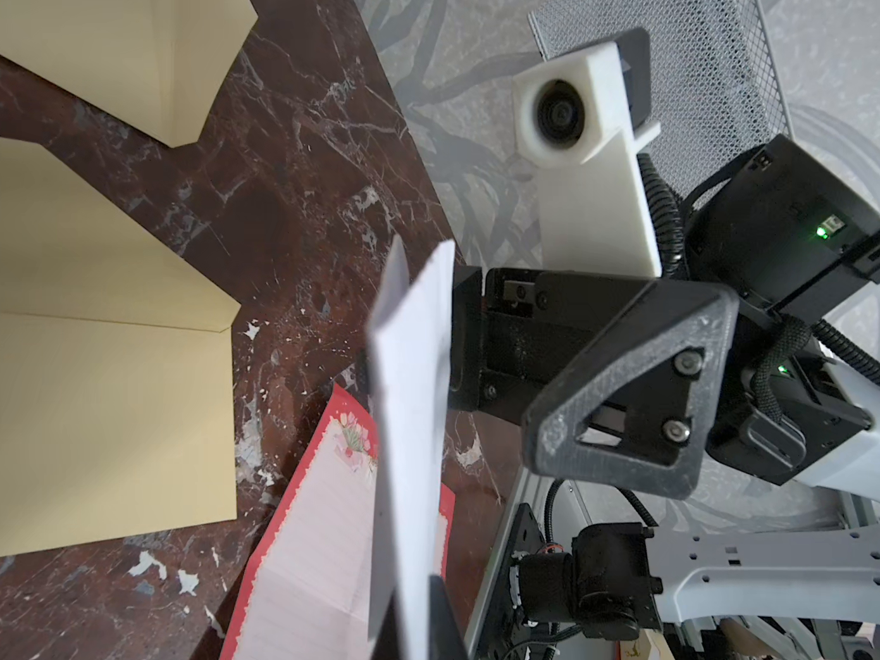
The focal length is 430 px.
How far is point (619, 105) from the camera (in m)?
0.143
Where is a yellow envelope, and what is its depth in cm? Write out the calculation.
Pixel: (28, 343)
Endpoints: (28, 143), (28, 551)
Size in pixels = 551 − 143 = 408 px
True size ≈ 17.7 cm
Depth = focal length × true size / size in pixels = 430 × 17.7 / 408 = 18.7 cm
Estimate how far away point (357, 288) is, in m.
0.398
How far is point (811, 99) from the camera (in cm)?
48.0
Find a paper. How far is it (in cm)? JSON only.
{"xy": [137, 43], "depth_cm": 27.2}
